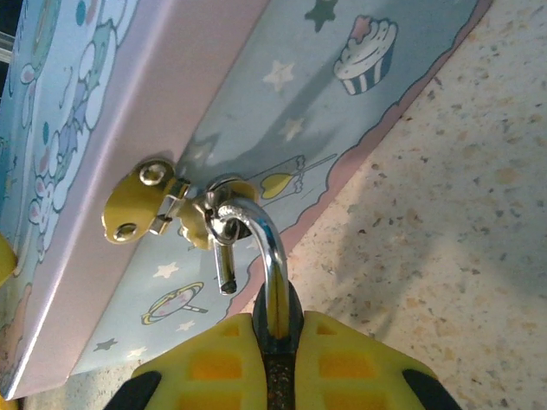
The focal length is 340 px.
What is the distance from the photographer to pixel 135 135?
6.1 centimetres

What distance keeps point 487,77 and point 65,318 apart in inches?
4.92

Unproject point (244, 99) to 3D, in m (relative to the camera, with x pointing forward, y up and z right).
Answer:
(0.073, 0.022, -0.006)

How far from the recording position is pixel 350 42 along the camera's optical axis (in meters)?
0.08

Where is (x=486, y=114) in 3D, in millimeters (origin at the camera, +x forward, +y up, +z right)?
(84, 23, 54)

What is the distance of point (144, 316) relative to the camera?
0.11 meters

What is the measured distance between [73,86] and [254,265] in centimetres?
7.6

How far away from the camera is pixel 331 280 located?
4.37 inches

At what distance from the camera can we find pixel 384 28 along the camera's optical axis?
0.08 metres

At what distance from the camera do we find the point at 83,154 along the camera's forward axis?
67mm

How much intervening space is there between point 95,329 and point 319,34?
0.323 feet

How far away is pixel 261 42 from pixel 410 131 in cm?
5.4

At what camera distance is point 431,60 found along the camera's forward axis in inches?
3.53

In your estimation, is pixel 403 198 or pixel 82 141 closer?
pixel 82 141

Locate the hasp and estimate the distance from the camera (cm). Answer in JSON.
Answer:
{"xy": [144, 205], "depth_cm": 7.6}

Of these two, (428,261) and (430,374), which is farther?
(428,261)

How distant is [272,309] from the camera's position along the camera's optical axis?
0.08 m

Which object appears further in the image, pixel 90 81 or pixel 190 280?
pixel 190 280
